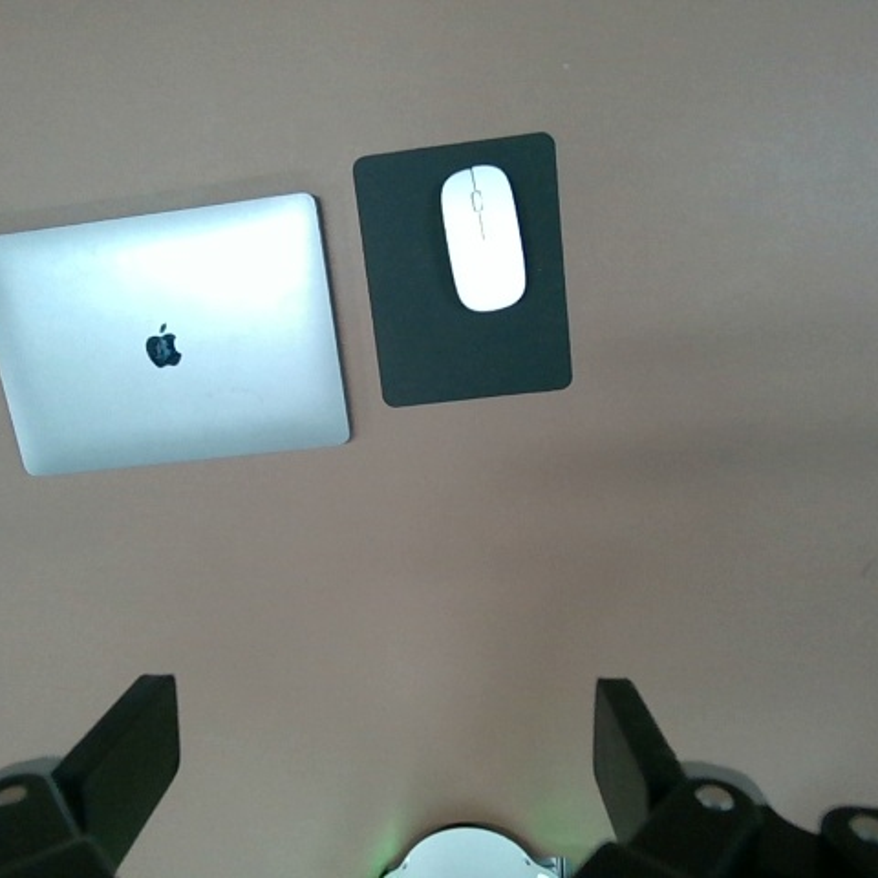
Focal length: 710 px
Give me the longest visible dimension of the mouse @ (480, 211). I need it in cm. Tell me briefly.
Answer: 11.3 cm, roughly.
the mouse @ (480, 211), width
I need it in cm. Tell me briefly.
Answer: I'd put it at 6.0 cm.
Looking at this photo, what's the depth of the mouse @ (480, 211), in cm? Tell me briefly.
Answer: Depth: 56.0 cm.
